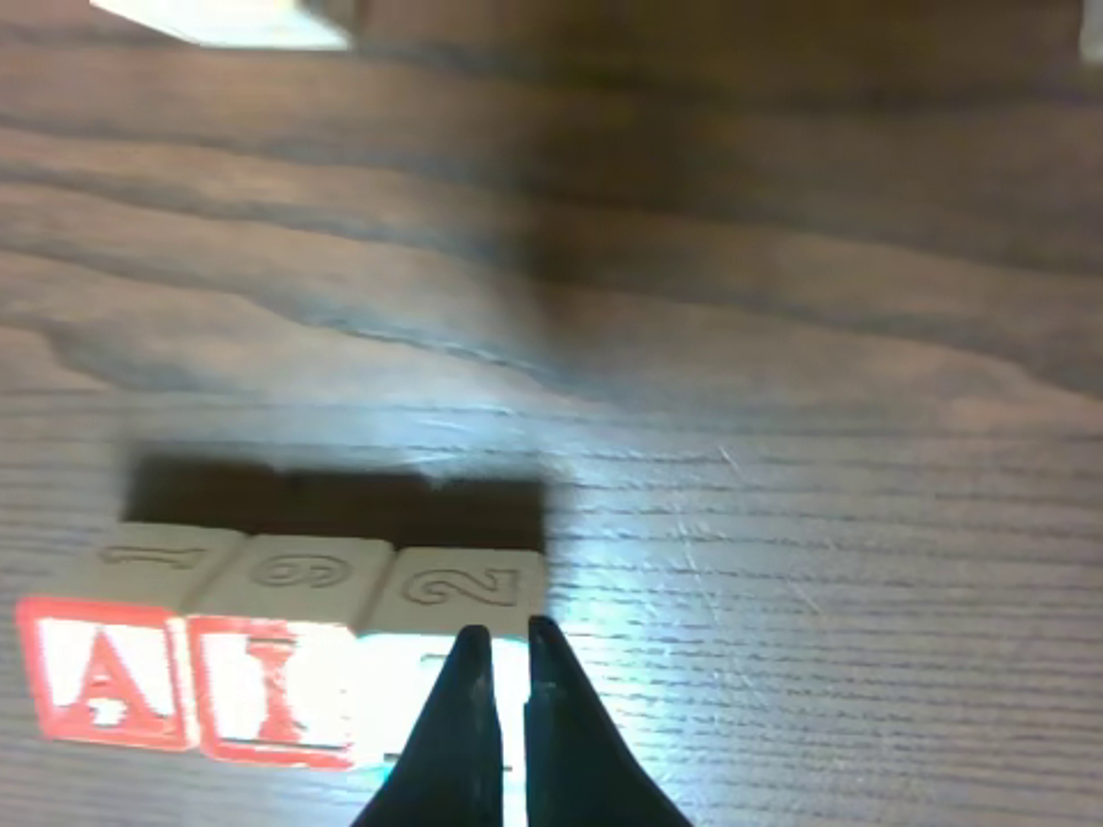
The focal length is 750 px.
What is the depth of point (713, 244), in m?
0.126
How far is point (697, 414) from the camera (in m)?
0.135
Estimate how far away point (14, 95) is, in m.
0.132
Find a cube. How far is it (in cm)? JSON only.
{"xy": [97, 619], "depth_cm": 12.7}
